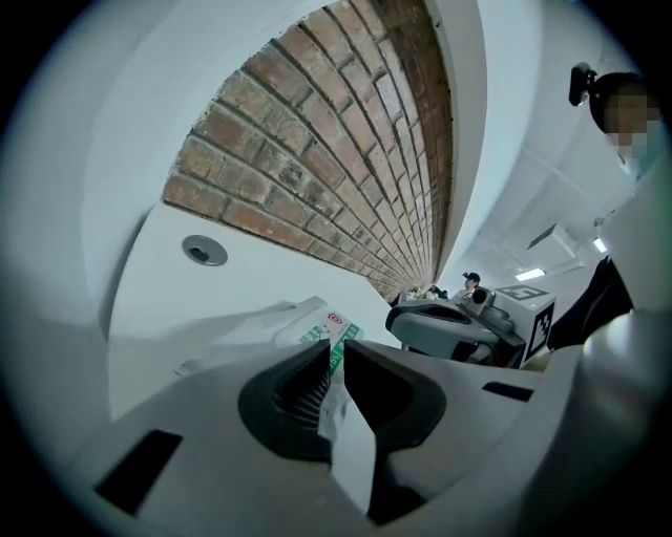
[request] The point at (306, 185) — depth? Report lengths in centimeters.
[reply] I'd estimate 31.5 centimeters.
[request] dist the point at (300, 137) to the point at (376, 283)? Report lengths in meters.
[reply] Roughly 0.956 meters.
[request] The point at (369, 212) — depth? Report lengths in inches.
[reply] That's 19.7 inches.
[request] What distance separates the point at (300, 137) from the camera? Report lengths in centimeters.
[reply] Close to 23.9 centimeters.
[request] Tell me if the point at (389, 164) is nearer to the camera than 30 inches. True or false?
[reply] True
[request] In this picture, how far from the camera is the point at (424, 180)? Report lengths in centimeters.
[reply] I'd say 55.9 centimeters.
